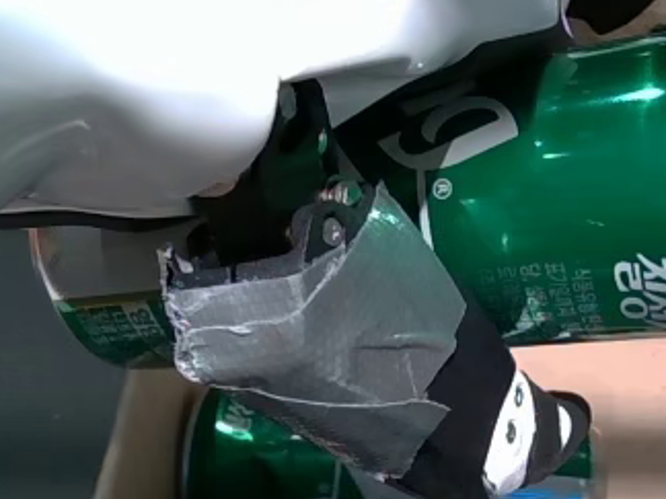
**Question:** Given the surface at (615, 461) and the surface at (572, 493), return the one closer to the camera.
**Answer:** surface at (572, 493)

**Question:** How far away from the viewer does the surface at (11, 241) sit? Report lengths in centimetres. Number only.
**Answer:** 40.4

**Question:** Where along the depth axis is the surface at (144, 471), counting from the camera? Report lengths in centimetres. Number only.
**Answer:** 23.0

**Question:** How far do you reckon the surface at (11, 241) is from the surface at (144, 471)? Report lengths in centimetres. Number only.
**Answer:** 20.9

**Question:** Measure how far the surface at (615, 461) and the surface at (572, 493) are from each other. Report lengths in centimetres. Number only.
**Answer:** 7.6

